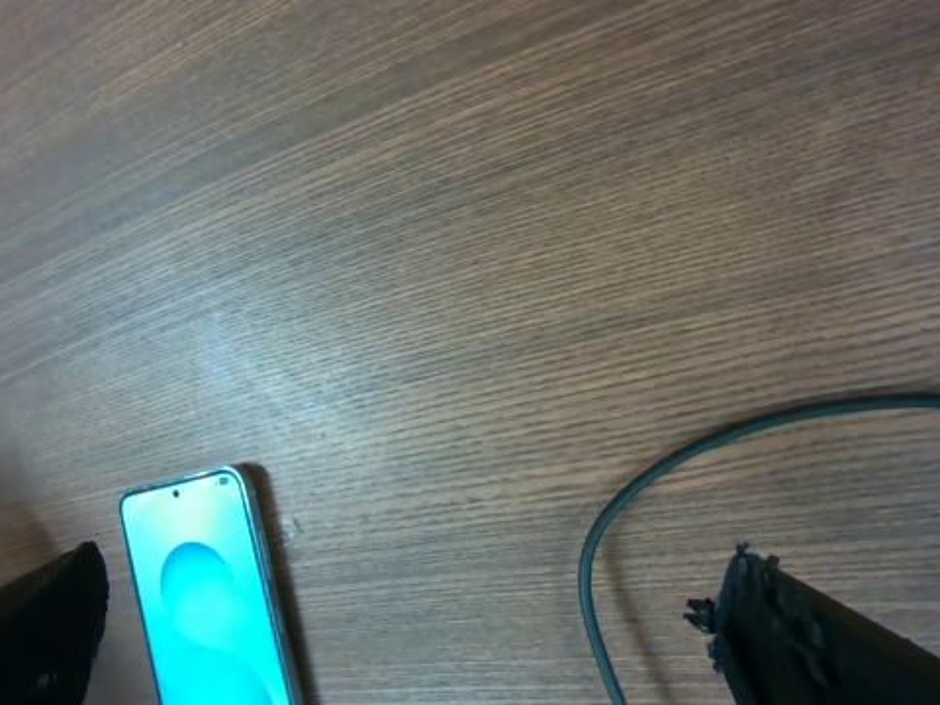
gripper-frame vertical shift to the phone at (220, 657): 14.7 cm down.
the phone at (220, 657) forward separation from the fingertips along the gripper's axis: 10.8 cm.
the phone at (220, 657) left/right of gripper: Left.
